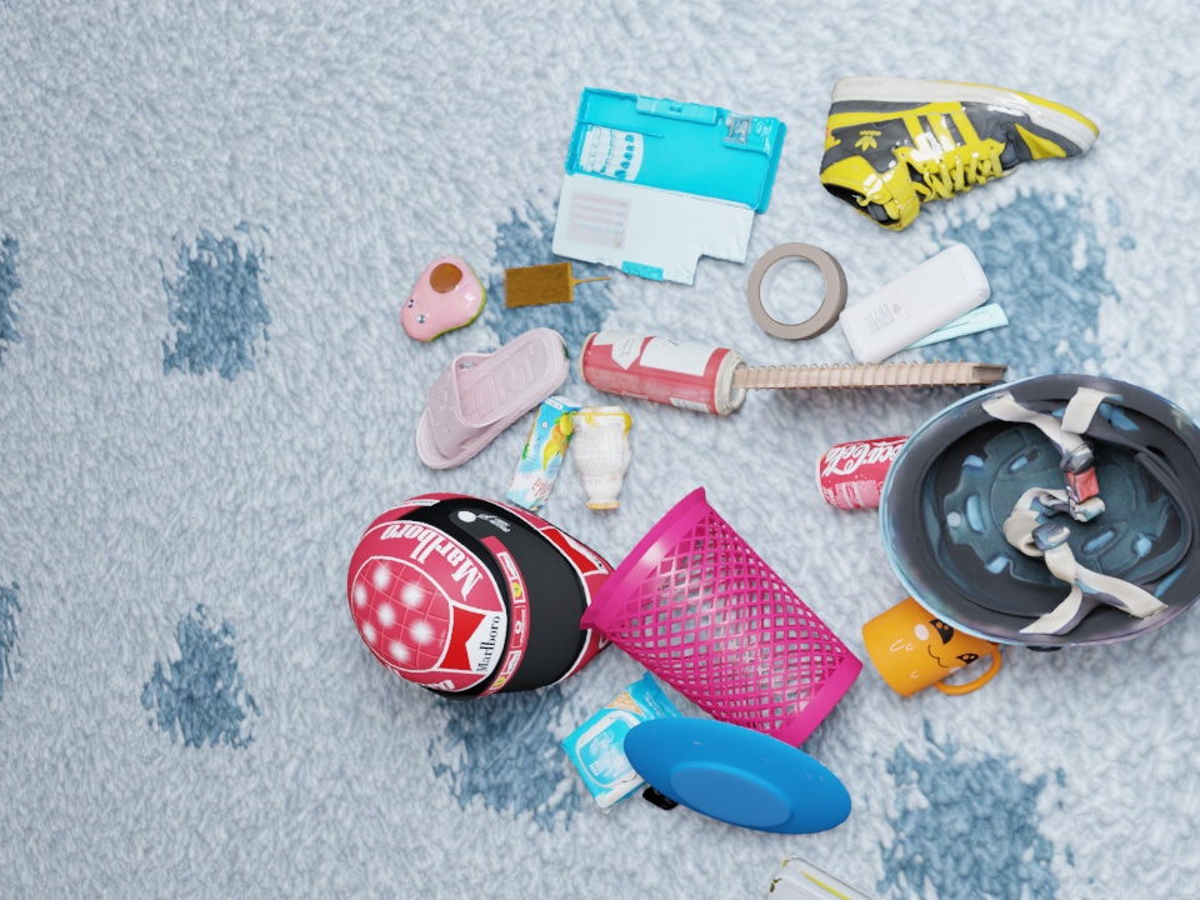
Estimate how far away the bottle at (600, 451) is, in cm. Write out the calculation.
Edges: (600, 406), (600, 510)
Actual span across the line of sight: about 11.0 cm
Span in pixels = 510 - 406 = 104 px
Focal length: about 1150 px
Depth = focal length * actual span / span in pixels = 1150 * 11.0 / 104 = 121.6 cm
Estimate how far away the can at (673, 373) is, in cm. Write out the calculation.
Edges: (580, 360), (746, 391)
Actual span across the line of sight: about 17.2 cm
Span in pixels = sqrt((746 - 580)^2 + (391 - 360)^2) = 169 px
Depth = focal length * actual span / span in pixels = 1150 * 17.2 / 169 = 117.0 cm
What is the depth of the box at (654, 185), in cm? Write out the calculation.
Edges: (565, 160), (769, 198)
Actual span across the line of sight: about 21.3 cm
Span in pixels = sqrt((769 - 565)^2 + (198 - 160)^2) = 208 px
Depth = focal length * actual span / span in pixels = 1150 * 21.3 / 208 = 117.8 cm
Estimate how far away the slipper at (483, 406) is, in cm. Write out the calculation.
Edges: (416, 448), (559, 334)
Actual span across the line of sight: about 20.1 cm
Span in pixels = sqrt((559 - 416)^2 + (448 - 334)^2) = 183 px
Depth = focal length * actual span / span in pixels = 1150 * 20.1 / 183 = 126.3 cm
